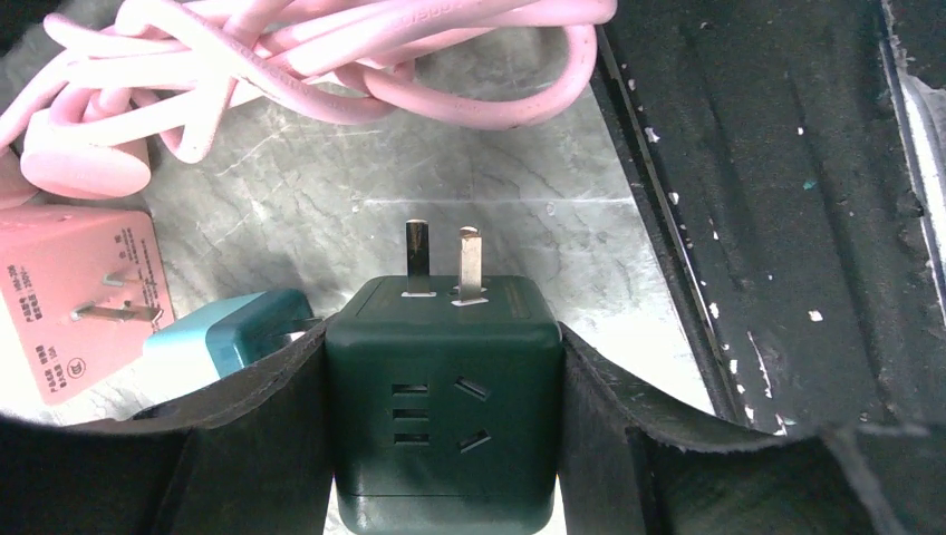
Input: After swapping the teal adapter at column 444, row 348 with the pink power strip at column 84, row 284, is the teal adapter on the right or left side of the pink power strip, as seen by the camera?
Output: left
Input: If the pink power strip slid sideways at a constant speed, which way, left or right, would get it out of the photo later?
Output: right
